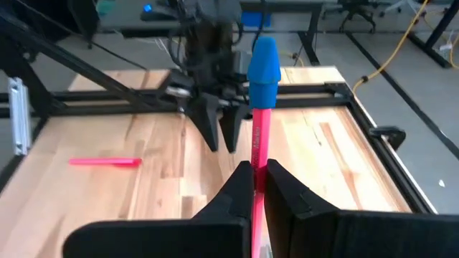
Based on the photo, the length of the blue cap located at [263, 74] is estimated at 1.1 in.
